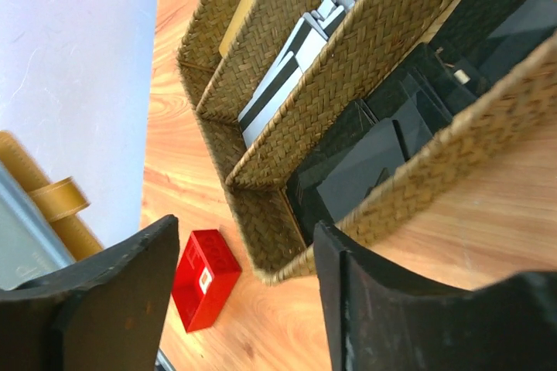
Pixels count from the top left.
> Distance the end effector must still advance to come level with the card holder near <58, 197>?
About 3.7 centimeters, forward only.
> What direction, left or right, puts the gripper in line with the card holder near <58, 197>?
The answer is left.
